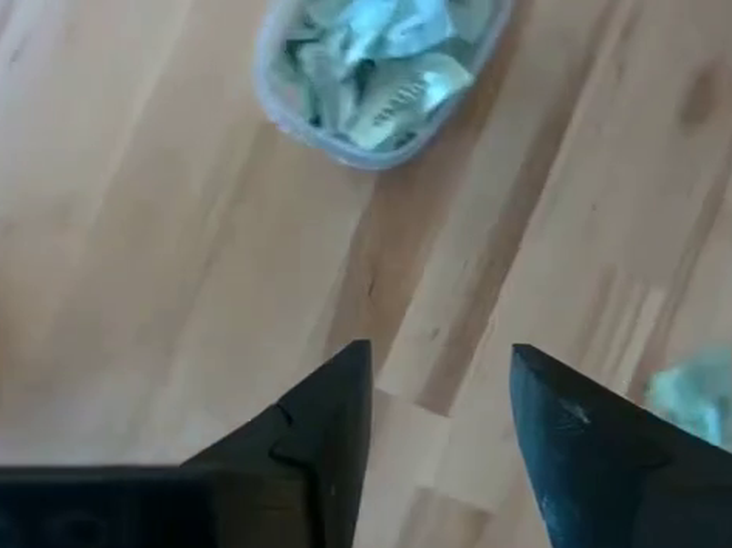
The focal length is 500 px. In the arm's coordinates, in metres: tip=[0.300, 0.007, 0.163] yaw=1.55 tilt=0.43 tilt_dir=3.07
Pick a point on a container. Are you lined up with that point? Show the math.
Container: pixel (345, 154)
Going straight down, the gripper lands at: (417, 342)
Error right in the image ≈ -0.036 m
Error up in the image ≈ 0.095 m
Image right, in the arm's axes = (cos(yaw), sin(yaw)) = (cos(1.55), sin(1.55)) = (0.021, 1.000)
Image up, in the arm's axes = (-sin(yaw), cos(yaw)) = (-1.000, 0.021)
Move = error right × image right + error up × image up = -0.036 × (0.021, 1.000) + 0.095 × (-1.000, 0.021) = (-0.096, -0.034) m
Target = tip + move = (0.300, 0.007) + (-0.096, -0.034) = (0.204, -0.027) m
Distance to move = √((-0.096)² + (-0.034)²) = 0.102 m
Lined up (within 0.02 m)? 0.102 ≥ 0.02, so no
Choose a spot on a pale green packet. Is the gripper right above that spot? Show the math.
Pale green packet: pixel (694, 393)
Going straight down, the gripper lands at: (417, 342)
Error right in the image ≈ 0.156 m
Error up in the image ≈ -0.030 m
Image right, in the arm's axes = (cos(yaw), sin(yaw)) = (cos(1.55), sin(1.55)) = (0.021, 1.000)
Image up, in the arm's axes = (-sin(yaw), cos(yaw)) = (-1.000, 0.021)
Move = error right × image right + error up × image up = 0.156 × (0.021, 1.000) + (-0.030) × (-1.000, 0.021) = (0.033, 0.155) m
Target = tip + move = (0.300, 0.007) + (0.033, 0.155) = (0.333, 0.162) m
Distance to move = √(0.033² + 0.155²) = 0.158 m
Lined up (within 0.02 m)? 0.158 ≥ 0.02, so no
